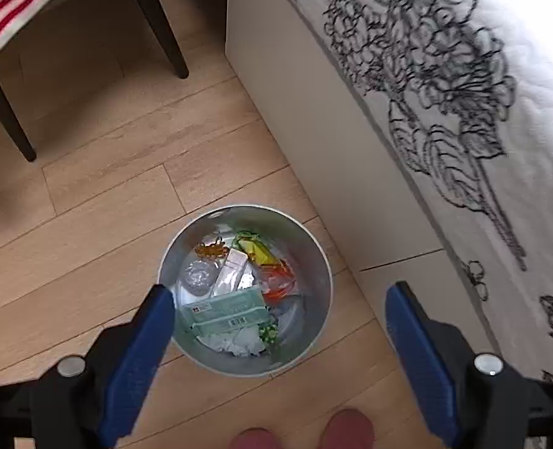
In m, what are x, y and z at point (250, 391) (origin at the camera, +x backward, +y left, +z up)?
(-0.707, 0.052, -0.333)

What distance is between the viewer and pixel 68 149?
0.750 m

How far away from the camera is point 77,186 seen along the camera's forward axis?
738 millimetres

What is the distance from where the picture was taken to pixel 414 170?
372 mm

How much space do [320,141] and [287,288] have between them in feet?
0.909

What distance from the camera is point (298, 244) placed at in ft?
1.912

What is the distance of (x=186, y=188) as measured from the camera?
2.527 ft

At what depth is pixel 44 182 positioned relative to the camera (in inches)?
28.67

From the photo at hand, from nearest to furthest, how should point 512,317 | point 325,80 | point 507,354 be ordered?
point 512,317, point 507,354, point 325,80

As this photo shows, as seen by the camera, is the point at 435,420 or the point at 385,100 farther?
the point at 385,100

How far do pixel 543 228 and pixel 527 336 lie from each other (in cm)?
13.6

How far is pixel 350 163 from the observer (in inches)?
20.97

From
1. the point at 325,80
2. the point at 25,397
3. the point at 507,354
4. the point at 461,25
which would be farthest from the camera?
the point at 325,80

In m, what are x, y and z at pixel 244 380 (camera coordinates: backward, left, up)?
(-0.711, 0.064, -0.311)

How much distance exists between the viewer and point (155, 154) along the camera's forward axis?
77.5cm

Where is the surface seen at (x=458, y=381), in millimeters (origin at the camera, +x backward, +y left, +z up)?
(-71, -39, -35)

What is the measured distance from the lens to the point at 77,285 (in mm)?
701

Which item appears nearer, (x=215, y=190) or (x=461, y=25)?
(x=461, y=25)

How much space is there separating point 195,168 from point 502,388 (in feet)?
2.505

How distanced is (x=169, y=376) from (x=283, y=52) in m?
0.626

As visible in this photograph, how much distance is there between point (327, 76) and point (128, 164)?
0.493 meters

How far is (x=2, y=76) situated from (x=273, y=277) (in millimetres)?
858

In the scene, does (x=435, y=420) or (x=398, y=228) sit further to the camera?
(x=398, y=228)
